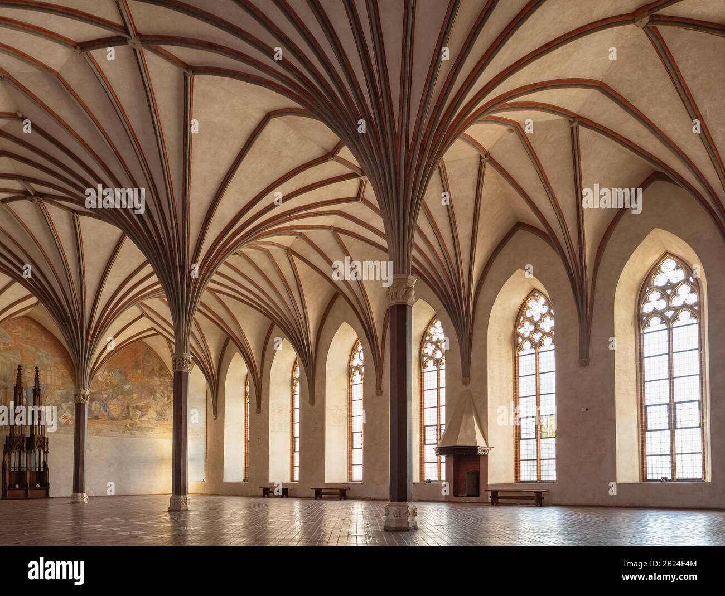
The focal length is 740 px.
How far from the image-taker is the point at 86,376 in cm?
3212

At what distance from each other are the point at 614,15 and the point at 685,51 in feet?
8.20

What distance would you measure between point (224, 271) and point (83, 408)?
28.3ft

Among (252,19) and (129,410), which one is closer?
(252,19)

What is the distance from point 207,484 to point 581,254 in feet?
95.7

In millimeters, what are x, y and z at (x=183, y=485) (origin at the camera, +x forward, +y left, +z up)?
(23219, 5593, -5864)

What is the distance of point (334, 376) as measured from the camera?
120 feet

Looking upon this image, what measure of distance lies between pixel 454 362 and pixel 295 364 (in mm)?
13801

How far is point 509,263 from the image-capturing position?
2755cm

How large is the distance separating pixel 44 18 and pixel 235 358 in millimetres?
28858

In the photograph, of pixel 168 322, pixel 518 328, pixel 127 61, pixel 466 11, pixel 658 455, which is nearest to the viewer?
pixel 466 11

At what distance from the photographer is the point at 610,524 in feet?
50.1

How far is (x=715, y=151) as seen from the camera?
19859mm

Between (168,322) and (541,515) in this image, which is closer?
(541,515)

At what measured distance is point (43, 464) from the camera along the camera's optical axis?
39625mm

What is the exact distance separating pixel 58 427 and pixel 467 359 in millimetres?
24845

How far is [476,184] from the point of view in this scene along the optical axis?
987 inches

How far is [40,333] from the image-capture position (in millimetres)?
41250

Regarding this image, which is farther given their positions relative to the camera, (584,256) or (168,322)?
(168,322)

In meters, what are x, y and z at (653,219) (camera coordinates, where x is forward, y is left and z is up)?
(23.16, -9.09, 2.44)

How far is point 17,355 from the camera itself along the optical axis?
40219 millimetres

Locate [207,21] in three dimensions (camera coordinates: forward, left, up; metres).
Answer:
(16.00, 3.34, 5.96)

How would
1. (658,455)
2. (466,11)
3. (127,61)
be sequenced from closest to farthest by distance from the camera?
(466,11), (127,61), (658,455)
